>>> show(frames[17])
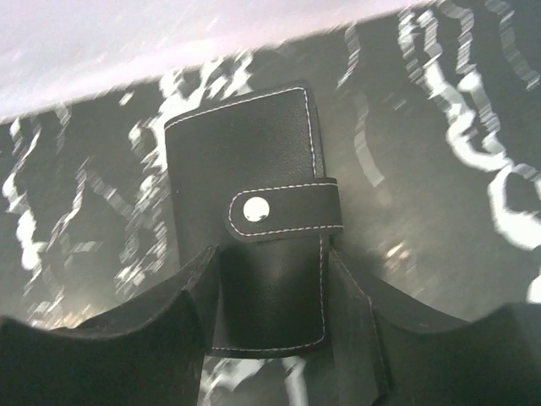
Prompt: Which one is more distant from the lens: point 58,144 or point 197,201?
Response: Point 58,144

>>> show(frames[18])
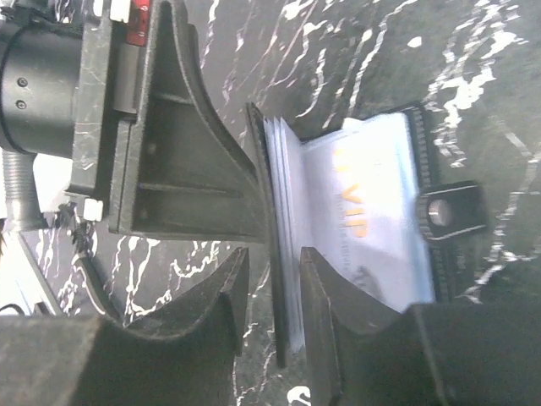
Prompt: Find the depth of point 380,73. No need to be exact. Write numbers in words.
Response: One hundred eighty-three millimetres

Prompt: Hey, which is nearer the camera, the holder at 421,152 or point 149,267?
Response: The holder at 421,152

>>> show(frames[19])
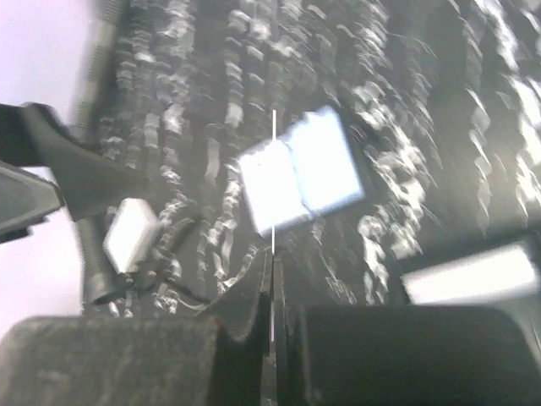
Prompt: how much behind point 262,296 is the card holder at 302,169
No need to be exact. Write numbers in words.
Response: Three hundred eight millimetres

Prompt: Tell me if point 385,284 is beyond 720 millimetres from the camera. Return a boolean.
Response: False

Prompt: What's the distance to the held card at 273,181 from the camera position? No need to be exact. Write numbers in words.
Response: Four hundred twenty-eight millimetres

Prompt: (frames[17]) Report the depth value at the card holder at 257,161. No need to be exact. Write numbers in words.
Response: One hundred forty-two millimetres

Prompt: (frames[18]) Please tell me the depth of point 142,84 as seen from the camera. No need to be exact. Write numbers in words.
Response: One hundred forty-four millimetres

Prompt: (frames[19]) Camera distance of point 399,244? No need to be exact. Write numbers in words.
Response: Three hundred thirty-nine millimetres

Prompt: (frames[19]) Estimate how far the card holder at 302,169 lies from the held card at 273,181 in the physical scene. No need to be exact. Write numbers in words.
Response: Forty-five millimetres

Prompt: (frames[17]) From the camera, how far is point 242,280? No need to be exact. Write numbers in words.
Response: One hundred forty-two millimetres

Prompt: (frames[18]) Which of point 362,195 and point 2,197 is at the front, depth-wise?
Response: Point 362,195

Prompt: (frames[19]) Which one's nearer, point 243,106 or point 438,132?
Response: Point 438,132

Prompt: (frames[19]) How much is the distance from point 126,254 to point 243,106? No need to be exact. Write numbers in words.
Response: Two hundred ninety-seven millimetres

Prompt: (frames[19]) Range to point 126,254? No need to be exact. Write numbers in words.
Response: Five hundred seventy-three millimetres

